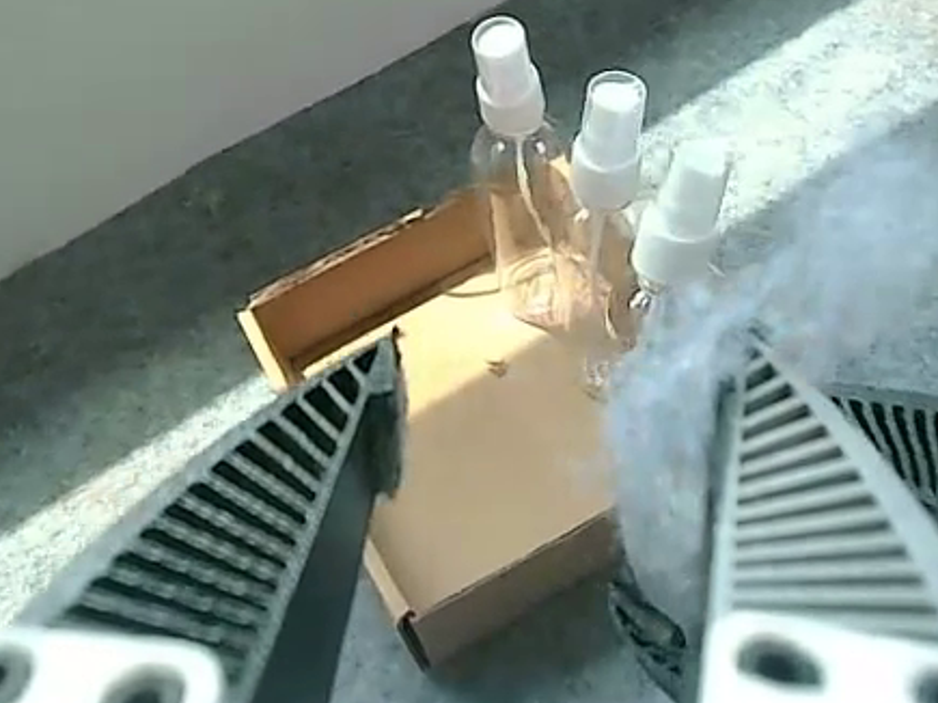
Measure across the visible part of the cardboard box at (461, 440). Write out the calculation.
Physical size ≈ 15.0 cm
Opposite edges: (359, 242), (543, 599)
Size in the image = √((543 − 359)² + (599 − 242)²) = 402 px
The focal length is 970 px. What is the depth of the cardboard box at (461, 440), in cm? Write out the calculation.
Depth = focal length × physical size ÷ size in the image = 970 × 15.0 ÷ 402 = 36.2 cm
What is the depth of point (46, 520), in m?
0.368
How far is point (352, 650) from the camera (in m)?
0.317
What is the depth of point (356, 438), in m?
0.116
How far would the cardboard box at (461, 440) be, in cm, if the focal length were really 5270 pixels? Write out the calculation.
Depth = focal length × physical size ÷ size in the image = 5270 × 15.0 ÷ 402 = 196.6 cm
